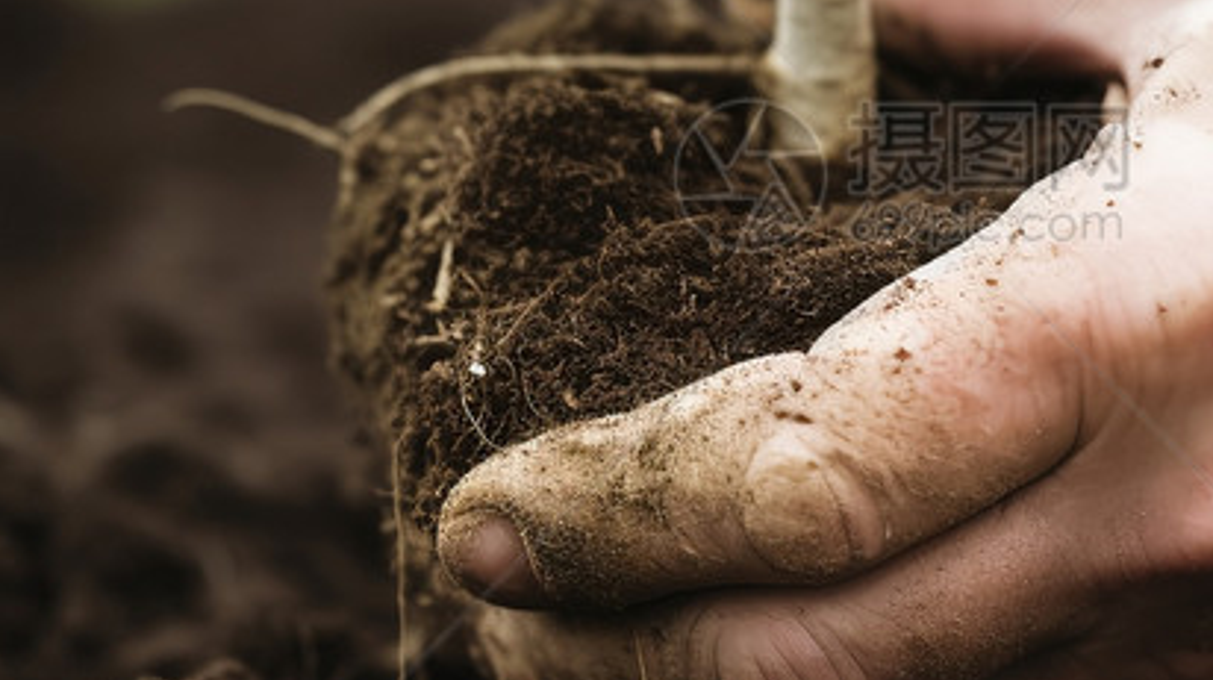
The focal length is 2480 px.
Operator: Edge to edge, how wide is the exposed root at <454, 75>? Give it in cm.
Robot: 0.3
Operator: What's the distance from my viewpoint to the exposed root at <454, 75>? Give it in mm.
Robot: 353
